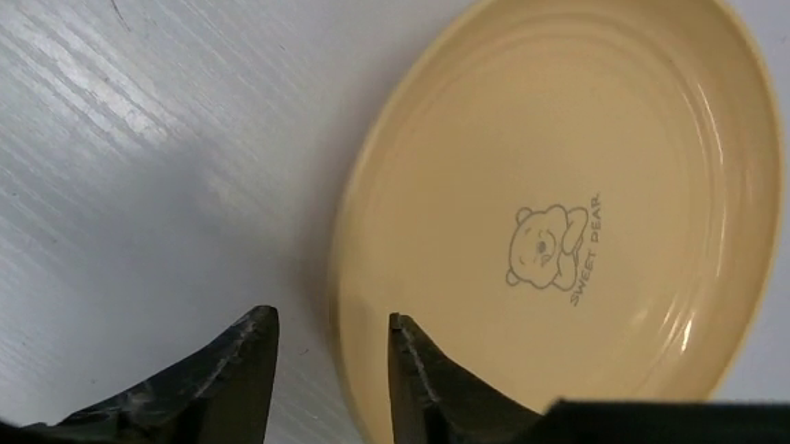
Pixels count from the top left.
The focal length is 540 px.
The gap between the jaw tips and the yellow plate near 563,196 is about eleven centimetres.
